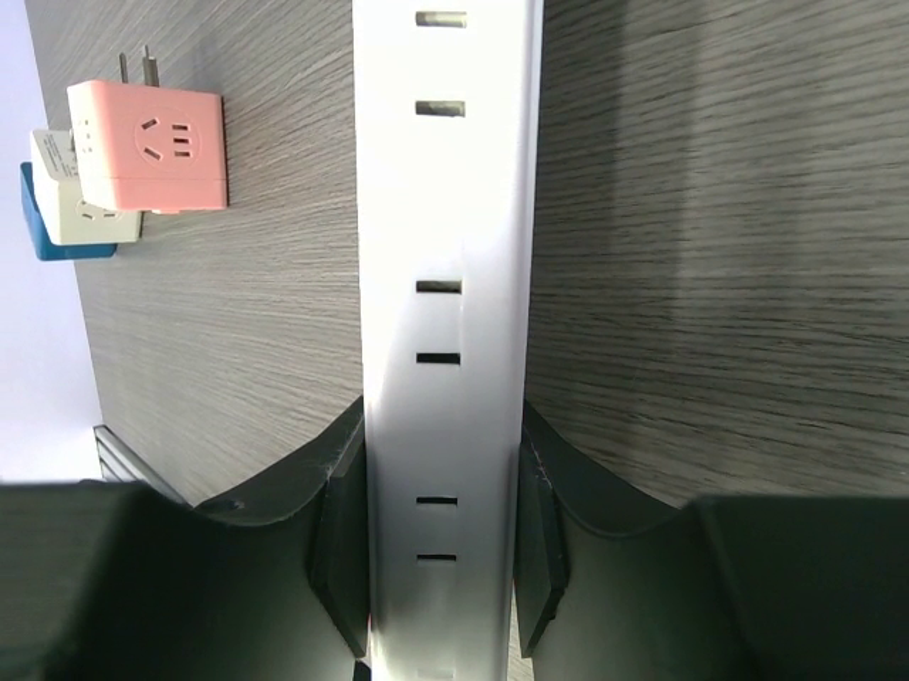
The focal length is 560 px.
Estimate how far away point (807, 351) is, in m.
0.111
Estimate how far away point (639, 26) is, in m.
0.125
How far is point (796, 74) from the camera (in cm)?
10.5
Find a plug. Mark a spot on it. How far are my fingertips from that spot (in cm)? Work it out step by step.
Where the fingertips would meet: pixel (446, 407), depth ≈ 14.9 cm
Plug: pixel (149, 141), depth ≈ 26.8 cm
Forward = object depth - fingertip depth = 26.8 - 14.9 = 11.9 cm
Right of the fingertips ≈ -14.6 cm
Down from the fingertips ≈ -11.5 cm
Straight-line distance = √(forward² + right² + down²) = √(11.9² + (-14.6)² + (-11.5)²) = 22.1 cm
